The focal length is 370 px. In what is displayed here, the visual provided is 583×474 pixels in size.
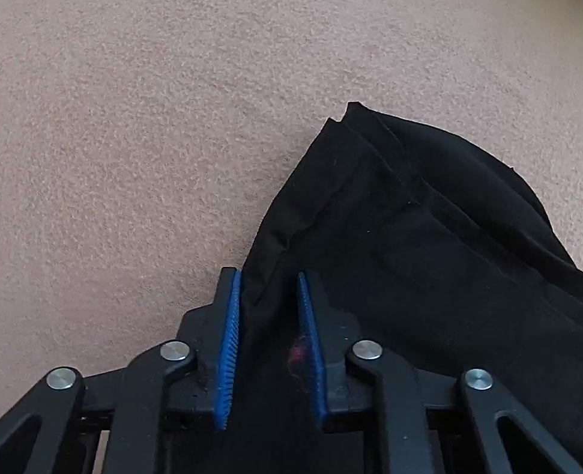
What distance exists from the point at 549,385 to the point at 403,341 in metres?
0.083

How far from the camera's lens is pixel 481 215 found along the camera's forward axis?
0.456 ft

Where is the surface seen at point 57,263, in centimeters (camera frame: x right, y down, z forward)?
(-10.2, 1.5, 13.9)

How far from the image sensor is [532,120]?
17.8 centimetres

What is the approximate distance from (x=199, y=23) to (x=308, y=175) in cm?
11.3

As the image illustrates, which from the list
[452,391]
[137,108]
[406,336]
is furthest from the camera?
[137,108]

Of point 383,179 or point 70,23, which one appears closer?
point 383,179

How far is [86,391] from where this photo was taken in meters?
0.067

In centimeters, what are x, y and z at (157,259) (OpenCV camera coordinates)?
(-5.4, 1.0, 14.4)

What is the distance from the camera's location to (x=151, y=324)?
0.457 feet

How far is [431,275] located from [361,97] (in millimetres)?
91

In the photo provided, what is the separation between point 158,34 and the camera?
167 millimetres

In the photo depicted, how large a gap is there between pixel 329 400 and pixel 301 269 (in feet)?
0.204

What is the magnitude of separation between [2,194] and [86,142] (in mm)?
54

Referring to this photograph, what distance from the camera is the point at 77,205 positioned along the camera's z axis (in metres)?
0.145

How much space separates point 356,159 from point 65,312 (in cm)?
13.6

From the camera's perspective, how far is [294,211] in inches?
5.17

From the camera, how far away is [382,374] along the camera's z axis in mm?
73

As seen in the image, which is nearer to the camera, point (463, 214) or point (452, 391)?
point (452, 391)

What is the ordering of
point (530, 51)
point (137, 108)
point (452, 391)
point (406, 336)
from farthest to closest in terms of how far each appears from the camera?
1. point (530, 51)
2. point (137, 108)
3. point (406, 336)
4. point (452, 391)

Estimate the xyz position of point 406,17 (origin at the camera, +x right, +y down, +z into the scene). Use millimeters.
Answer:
(72, -127, 184)

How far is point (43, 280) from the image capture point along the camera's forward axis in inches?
5.38

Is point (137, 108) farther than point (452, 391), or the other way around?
point (137, 108)
